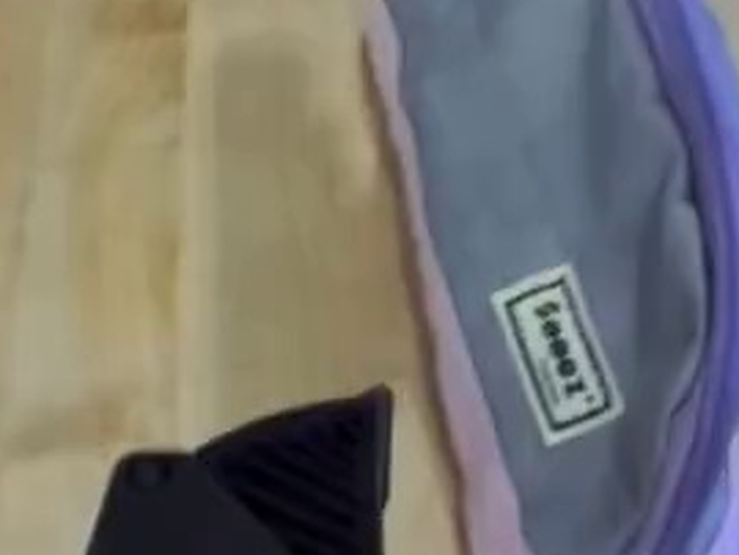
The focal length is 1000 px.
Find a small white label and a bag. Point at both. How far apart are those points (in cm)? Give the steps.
Small white label: pixel (545, 311), depth ≈ 22.6 cm
Bag: pixel (550, 59), depth ≈ 23.0 cm
Gap across the image ≈ 5.8 cm
Depth gap = 23.0 − 22.6 = 0.4 cm
Total distance = √(gap across the image² + depth gap²) = √(5.8² + 0.4²) = 5.8 cm
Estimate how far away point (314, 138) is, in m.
0.311
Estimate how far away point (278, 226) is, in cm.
29.7
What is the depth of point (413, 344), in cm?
28.4
